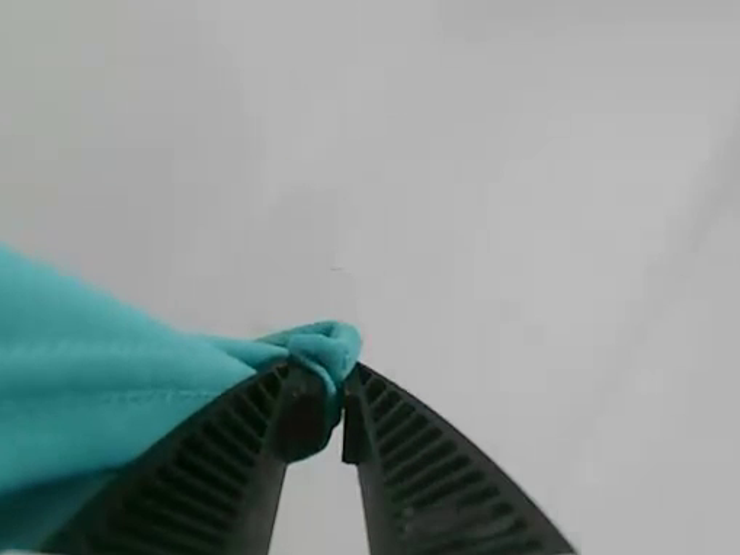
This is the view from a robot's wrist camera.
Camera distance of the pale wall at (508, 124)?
315mm, roughly.
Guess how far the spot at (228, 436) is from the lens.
Looks like 103mm.
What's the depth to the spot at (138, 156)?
Close to 259mm.
